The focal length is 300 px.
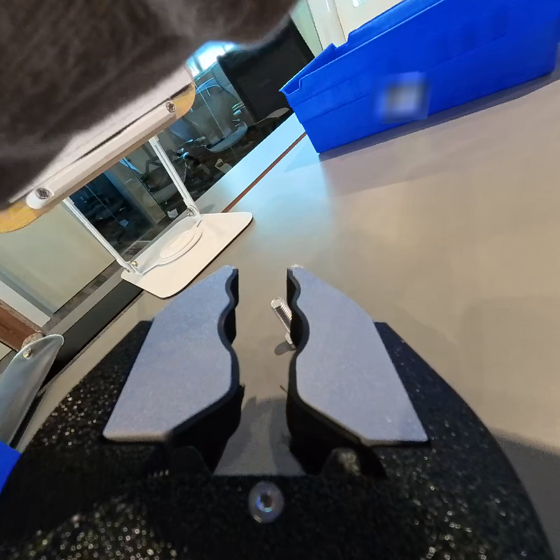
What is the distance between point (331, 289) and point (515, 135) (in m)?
0.27

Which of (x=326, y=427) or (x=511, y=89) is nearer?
(x=326, y=427)

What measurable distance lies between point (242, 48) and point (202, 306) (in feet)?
5.86

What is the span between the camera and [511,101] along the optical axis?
32.2 centimetres

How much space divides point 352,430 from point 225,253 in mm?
329

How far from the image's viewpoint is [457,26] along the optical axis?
313mm

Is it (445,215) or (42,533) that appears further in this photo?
(445,215)

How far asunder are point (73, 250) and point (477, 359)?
396.0 cm

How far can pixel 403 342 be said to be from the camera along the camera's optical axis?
89 millimetres

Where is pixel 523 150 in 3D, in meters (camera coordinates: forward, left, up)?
(0.255, -0.190, 0.101)

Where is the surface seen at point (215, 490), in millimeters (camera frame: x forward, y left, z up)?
(49, 11, -36)

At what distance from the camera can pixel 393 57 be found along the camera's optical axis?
34.9 centimetres

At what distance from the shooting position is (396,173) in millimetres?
323

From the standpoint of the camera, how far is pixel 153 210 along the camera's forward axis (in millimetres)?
3791

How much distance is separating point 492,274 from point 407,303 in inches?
1.86

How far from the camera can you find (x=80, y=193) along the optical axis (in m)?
3.31

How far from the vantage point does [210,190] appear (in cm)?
64.1

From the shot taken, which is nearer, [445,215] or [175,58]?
[175,58]

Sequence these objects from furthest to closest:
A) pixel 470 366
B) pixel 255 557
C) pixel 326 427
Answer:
pixel 470 366 > pixel 326 427 > pixel 255 557

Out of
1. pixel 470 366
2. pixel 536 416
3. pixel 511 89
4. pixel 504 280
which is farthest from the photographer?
pixel 511 89

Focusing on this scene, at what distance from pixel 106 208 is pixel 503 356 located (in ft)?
13.62

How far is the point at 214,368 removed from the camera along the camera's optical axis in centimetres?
7.7

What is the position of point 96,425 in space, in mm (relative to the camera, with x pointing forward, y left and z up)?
(61, 39, -31)
